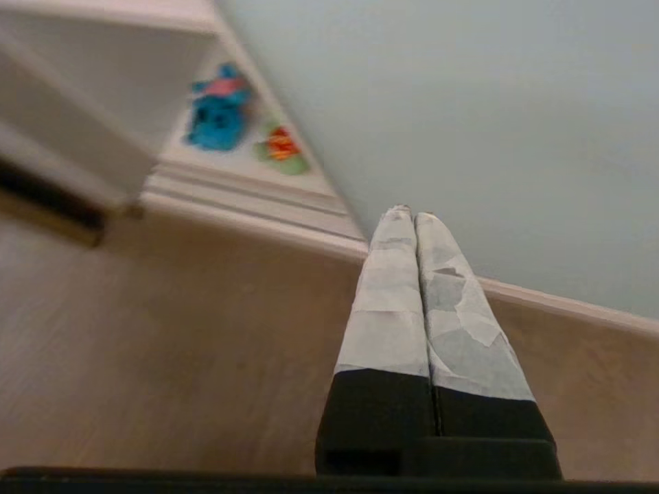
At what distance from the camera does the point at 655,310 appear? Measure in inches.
25.5 inches
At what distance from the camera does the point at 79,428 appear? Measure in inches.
39.8 inches
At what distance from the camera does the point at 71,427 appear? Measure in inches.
40.0 inches
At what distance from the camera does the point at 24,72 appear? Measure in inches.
30.8 inches
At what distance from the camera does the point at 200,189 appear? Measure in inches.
40.7 inches
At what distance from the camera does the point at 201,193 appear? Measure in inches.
40.5 inches
